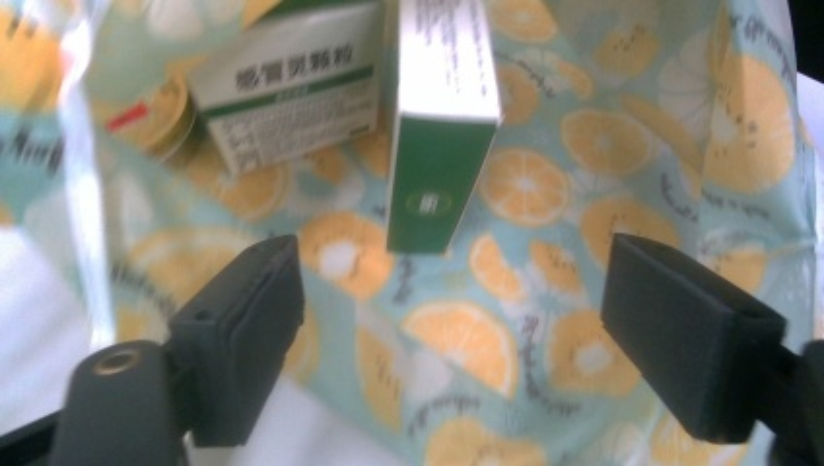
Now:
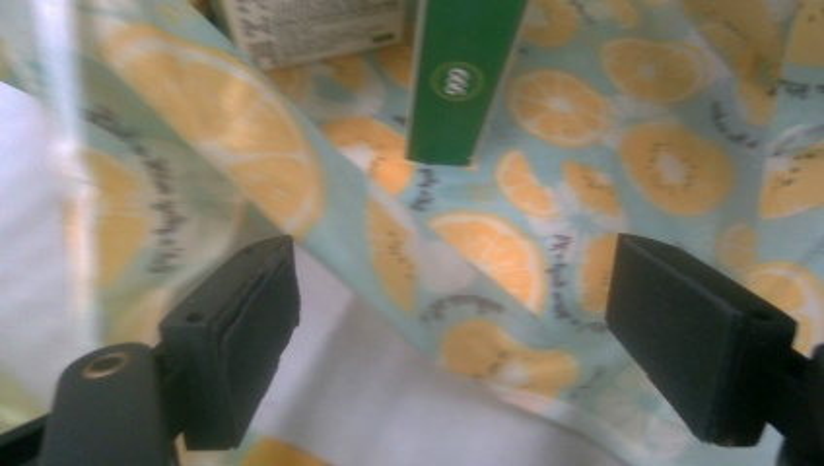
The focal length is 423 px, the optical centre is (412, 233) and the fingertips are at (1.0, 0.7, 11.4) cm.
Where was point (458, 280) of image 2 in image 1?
[439, 381]
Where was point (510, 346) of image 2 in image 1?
[487, 440]
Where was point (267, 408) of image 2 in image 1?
out of view
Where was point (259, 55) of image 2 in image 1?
[245, 159]
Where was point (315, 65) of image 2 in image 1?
[297, 160]
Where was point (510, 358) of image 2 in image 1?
[488, 453]
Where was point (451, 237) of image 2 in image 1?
[431, 329]
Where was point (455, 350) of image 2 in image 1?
[439, 454]
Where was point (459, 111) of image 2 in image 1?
[433, 220]
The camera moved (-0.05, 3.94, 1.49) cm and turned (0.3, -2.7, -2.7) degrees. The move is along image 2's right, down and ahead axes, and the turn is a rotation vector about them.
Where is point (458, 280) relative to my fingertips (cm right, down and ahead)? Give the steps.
Match in image 1: (439, 381)
Lens distortion: small
Without the rotation = (439, 381) rotated by (-0.3, 2.7, 2.7) degrees = (452, 386)
Shift in y = 386 − 280 = 106 px
Pixels from centre = 386 − 233 = 153 px
Depth = (focal length × move down − pixels from centre × move ahead) ÷ shift = (423 × 3.94 − 153 × 1.49) ÷ 106 = (1666.62 − 227.97) ÷ 106 = 1438.65 ÷ 106 = 13.6 cm
Right of the camera = (x − centre x) × depth ÷ focal length = (458 − 412) × 13.6 ÷ 423 = 1.5 cm
Down from the camera = (y − centre y) × depth ÷ focal length = (280 − 233) × 13.6 ÷ 423 = 1.5 cm
From the fingertips = (right, down, depth) − fingertips = (1.5, 1.5, 13.6) − (1.0, 0.7, 11.4) = (0.5, 0.8, 2.2) cm
If I closed now, would that point be between the fingertips? no
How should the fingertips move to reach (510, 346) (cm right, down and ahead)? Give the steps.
Match in image 1: (487, 440)
Lens distortion: small
Without the rotation = (487, 440) rotated by (-0.3, 2.7, 2.7) degrees = (498, 448)
Shift in y = 448 − 346 = 102 px
Pixels from centre = 448 − 233 = 215 px
Depth = (focal length × move down − pixels from centre × move ahead) ÷ shift = (423 × 3.94 − 215 × 1.49) ÷ 102 = (1666.62 − 320.35) ÷ 102 = 1346.27 ÷ 102 = 13.2 cm
Right of the camera = (x − centre x) × depth ÷ focal length = (510 − 412) × 13.2 ÷ 423 = 3.1 cm
Down from the camera = (y − centre y) × depth ÷ focal length = (346 − 233) × 13.2 ÷ 423 = 3.5 cm
From the fingertips = (right, down, depth) − fingertips = (3.1, 3.5, 13.2) − (1.0, 0.7, 11.4) = (2.1, 2.8, 1.8) cm
If I closed now, would that point be between the fingertips? no
